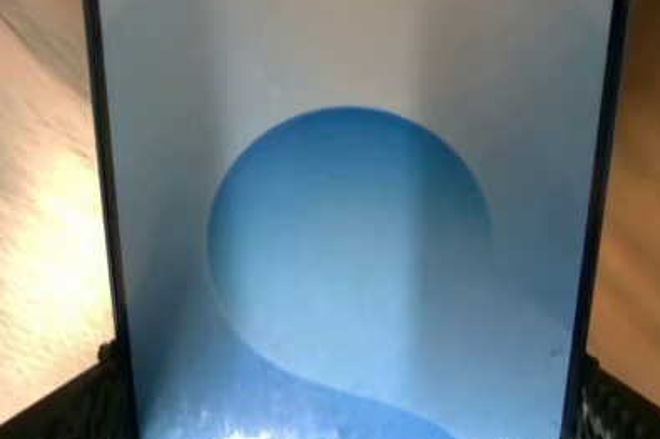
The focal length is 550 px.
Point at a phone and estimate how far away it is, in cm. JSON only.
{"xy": [356, 59], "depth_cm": 7.5}
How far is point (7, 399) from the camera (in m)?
0.148
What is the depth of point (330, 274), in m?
0.081
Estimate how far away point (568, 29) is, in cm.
7.3
